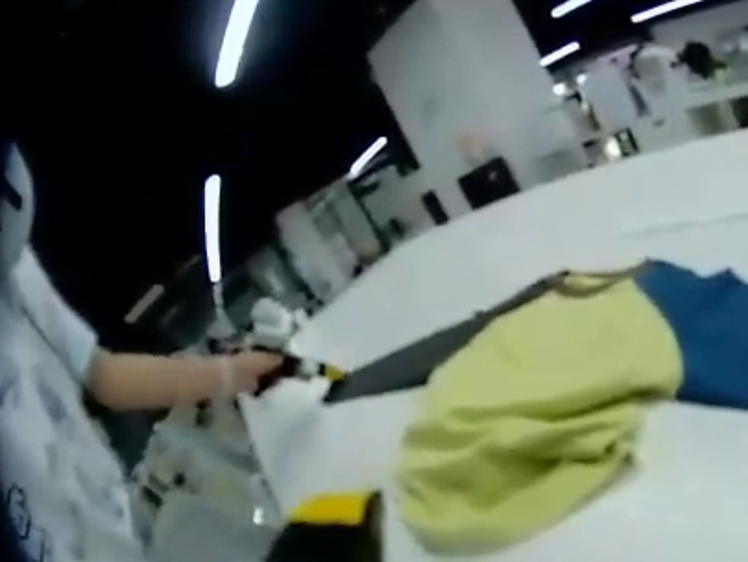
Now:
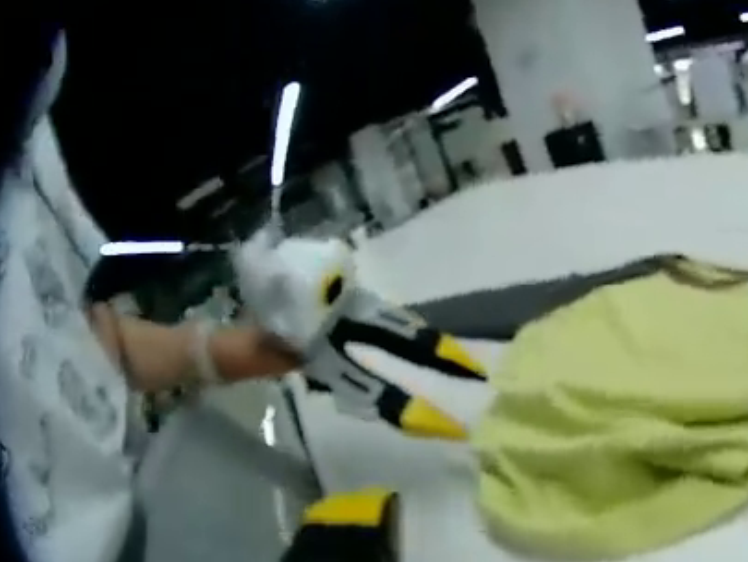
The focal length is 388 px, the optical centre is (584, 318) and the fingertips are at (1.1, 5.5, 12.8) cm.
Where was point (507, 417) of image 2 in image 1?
[415, 446]
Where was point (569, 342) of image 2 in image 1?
[462, 374]
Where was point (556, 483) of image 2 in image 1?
[458, 490]
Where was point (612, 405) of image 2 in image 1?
[491, 417]
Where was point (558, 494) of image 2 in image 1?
[459, 499]
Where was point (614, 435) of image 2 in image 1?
[491, 441]
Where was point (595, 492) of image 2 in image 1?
[486, 491]
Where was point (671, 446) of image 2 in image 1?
[541, 439]
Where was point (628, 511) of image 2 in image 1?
[514, 502]
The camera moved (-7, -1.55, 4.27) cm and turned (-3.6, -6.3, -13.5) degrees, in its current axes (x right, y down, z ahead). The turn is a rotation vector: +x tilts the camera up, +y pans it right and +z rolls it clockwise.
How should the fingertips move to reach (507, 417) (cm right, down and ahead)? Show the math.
Same point in image 1: (415, 446)
Lens distortion: too large to triangulate
Depth by eye ≈ 25.3 cm
Right of the camera ≈ -5.2 cm
Down from the camera ≈ 6.7 cm
Offset = (right, down, depth) - fingertips = (-5.2, 6.7, 25.3) - (1.1, 5.5, 12.8) = (-6.3, 1.2, 12.5) cm
Is that point where the fingertips would close? no
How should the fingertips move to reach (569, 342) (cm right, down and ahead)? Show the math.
Same point in image 1: (462, 374)
Lens distortion: too large to triangulate
Depth by eye ≈ 36.9 cm
Right of the camera = (x - centre x) * depth / focal length = (569 - 584) * 36.9 / 388 = -1.4 cm
Down from the camera = (y - centre y) * depth / focal length = (342 - 318) * 36.9 / 388 = 2.3 cm
Offset = (right, down, depth) - fingertips = (-1.4, 2.3, 36.9) - (1.1, 5.5, 12.8) = (-2.5, -3.2, 24.1) cm
Is that point where the fingertips would close? no
